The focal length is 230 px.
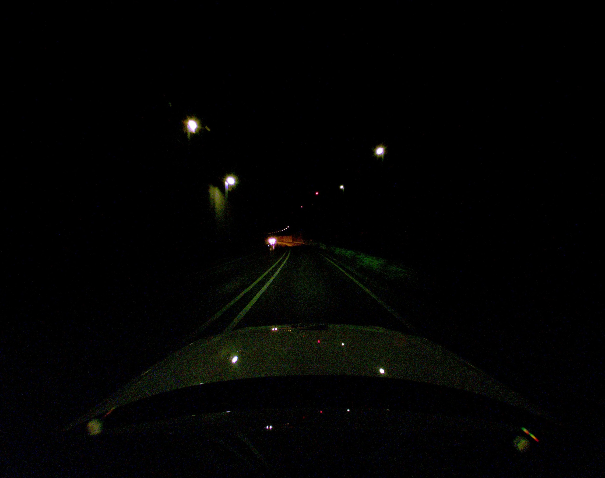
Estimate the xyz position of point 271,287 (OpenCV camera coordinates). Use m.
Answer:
(-1.07, 1.49, 6.86)

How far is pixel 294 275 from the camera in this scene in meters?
9.20

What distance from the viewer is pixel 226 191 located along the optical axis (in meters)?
21.2

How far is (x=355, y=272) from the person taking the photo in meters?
9.58

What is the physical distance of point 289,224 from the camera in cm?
5491

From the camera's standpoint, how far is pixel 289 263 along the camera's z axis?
1372 cm

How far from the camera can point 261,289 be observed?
6.61 meters

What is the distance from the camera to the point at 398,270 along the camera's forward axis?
6.54 m

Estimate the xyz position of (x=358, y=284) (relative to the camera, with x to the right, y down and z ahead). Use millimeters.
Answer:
(1691, 1499, 7351)

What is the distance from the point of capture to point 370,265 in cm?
911

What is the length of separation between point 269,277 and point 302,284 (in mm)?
1946

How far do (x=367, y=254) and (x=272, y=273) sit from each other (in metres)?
4.17

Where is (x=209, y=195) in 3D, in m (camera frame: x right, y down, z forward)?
(-7.41, -3.12, 17.15)

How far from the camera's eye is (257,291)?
628 centimetres
